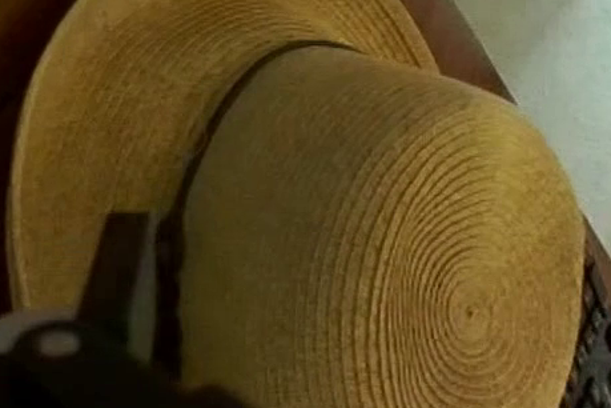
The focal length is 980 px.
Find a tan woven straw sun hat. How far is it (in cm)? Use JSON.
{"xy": [378, 214], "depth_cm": 32.9}
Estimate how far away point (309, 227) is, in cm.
33.3
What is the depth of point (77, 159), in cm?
36.9
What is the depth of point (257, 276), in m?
0.339
